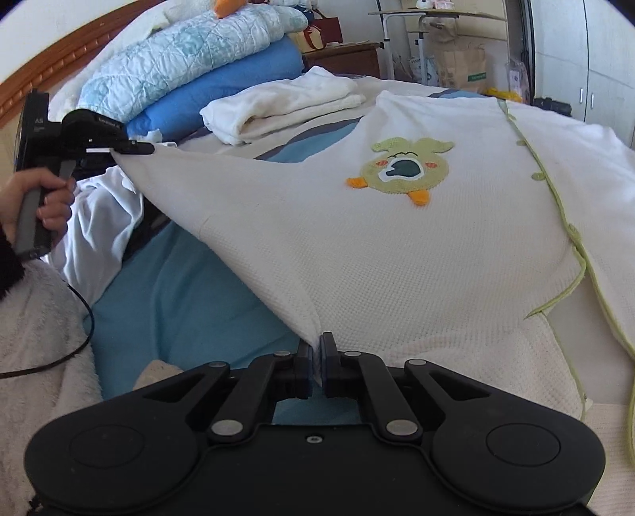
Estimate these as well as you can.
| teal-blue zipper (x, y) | Not in frame. |
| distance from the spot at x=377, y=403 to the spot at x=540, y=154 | 36.8 centimeters. |
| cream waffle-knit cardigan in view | Yep. |
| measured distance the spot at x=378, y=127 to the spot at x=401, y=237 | 26.9 centimeters. |
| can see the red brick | Nope. |
